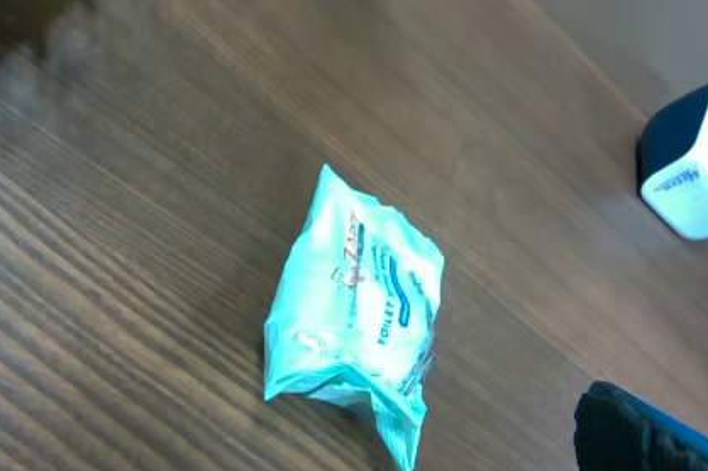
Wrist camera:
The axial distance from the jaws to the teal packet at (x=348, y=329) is 10.1cm.
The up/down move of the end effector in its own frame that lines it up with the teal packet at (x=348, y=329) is 5.7cm down.
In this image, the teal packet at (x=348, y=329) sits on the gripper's right.
